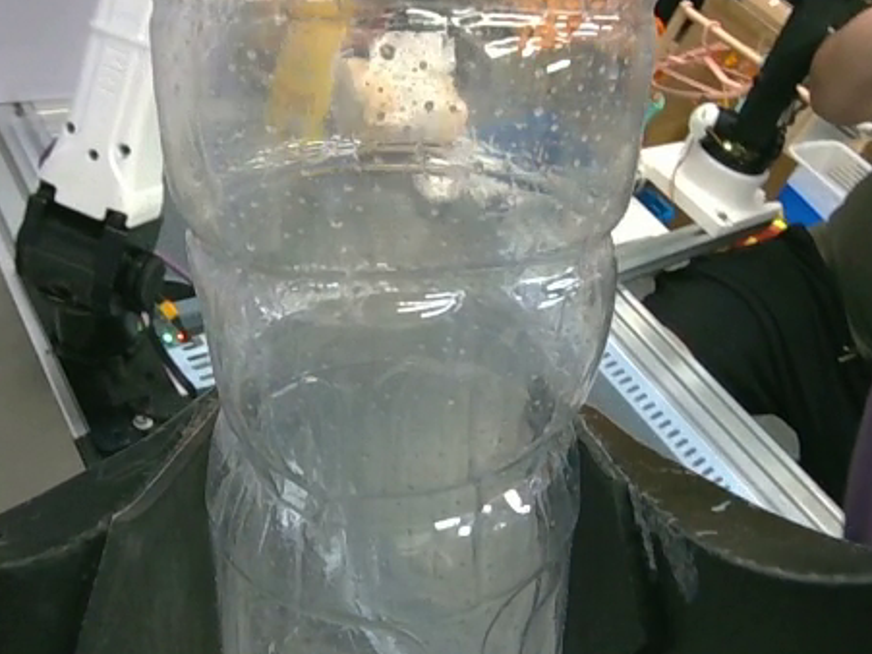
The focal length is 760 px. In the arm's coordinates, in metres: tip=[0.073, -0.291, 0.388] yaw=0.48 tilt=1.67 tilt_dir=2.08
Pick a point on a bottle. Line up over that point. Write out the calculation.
Bottle: at (401, 29)
Spot straight below the gripper: (391, 394)
Error right in the image ≈ -0.020 m
Error up in the image ≈ -0.014 m (as if seen from straight overhead; perspective puts the point's pixel above the landing spot)
Image right, in the arm's axes = (cos(yaw), sin(yaw)) = (cos(0.48), sin(0.48)) = (0.887, 0.462)
Image up, in the arm's axes = (-sin(yaw), cos(yaw)) = (-0.462, 0.887)
Move = error right × image right + error up × image up = -0.020 × (0.887, 0.462) + (-0.014) × (-0.462, 0.887) = (-0.011, -0.022) m
Target = tip + move = (0.073, -0.291) + (-0.011, -0.022) = (0.062, -0.313) m
Length of the move = √((-0.011)² + (-0.022)²) = 0.025 m
Lined up already (within 0.02 m)? 0.025 ≥ 0.02, so no
